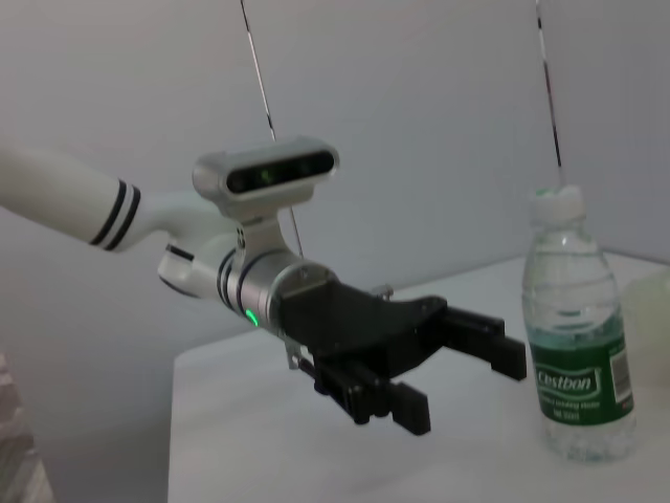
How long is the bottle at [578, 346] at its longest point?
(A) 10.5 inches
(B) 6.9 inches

(B) 6.9 inches

